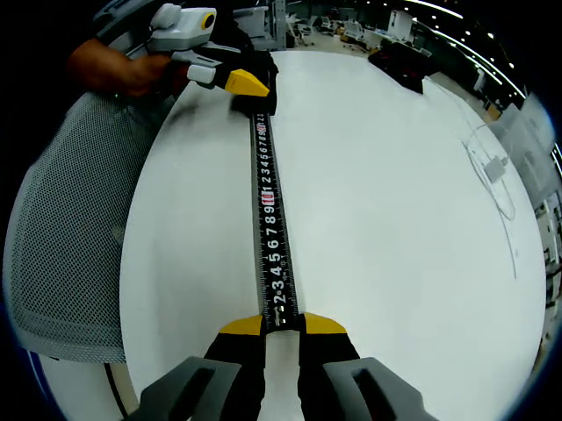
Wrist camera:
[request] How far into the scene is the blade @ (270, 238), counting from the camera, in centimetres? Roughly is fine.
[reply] 13
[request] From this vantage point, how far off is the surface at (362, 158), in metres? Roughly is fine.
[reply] 0.19
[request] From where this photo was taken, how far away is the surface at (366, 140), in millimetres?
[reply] 198
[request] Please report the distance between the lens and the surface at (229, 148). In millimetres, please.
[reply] 193
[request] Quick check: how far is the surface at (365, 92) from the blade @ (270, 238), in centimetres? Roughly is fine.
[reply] 32
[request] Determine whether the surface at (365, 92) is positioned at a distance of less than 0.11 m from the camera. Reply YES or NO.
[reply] NO.
